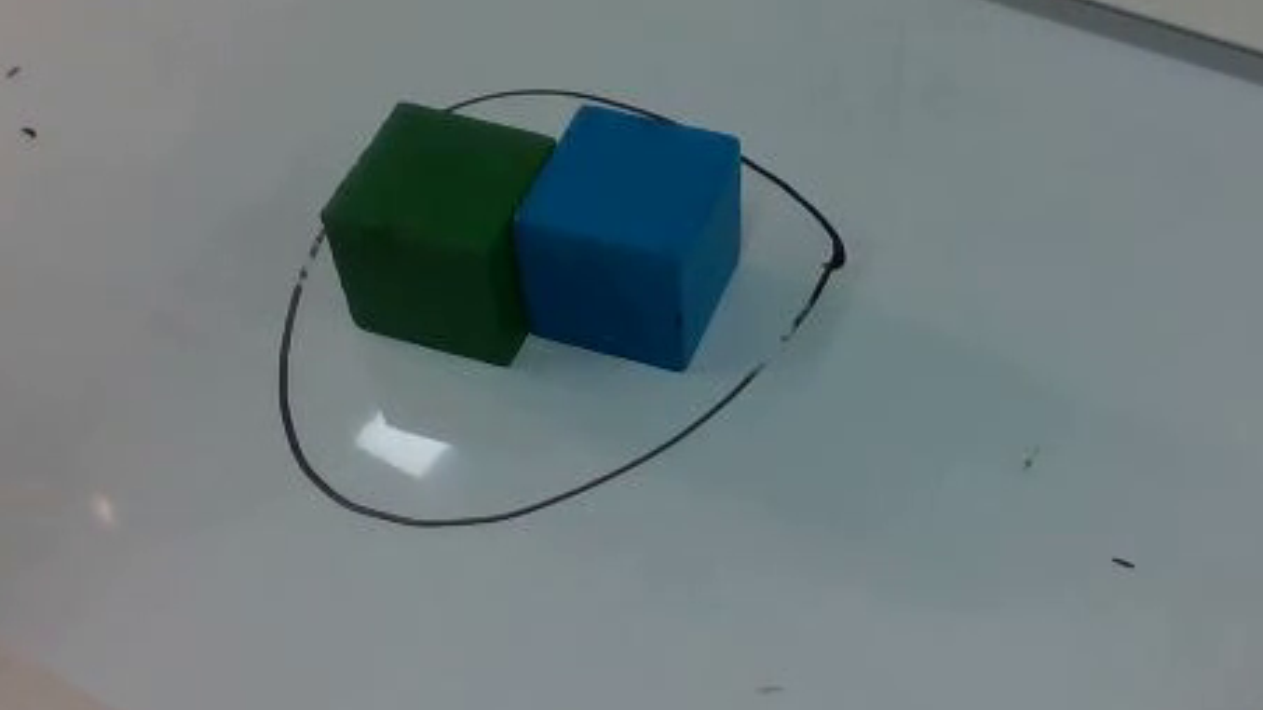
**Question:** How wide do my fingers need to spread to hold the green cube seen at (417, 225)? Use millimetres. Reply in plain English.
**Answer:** It's about 53 millimetres across.

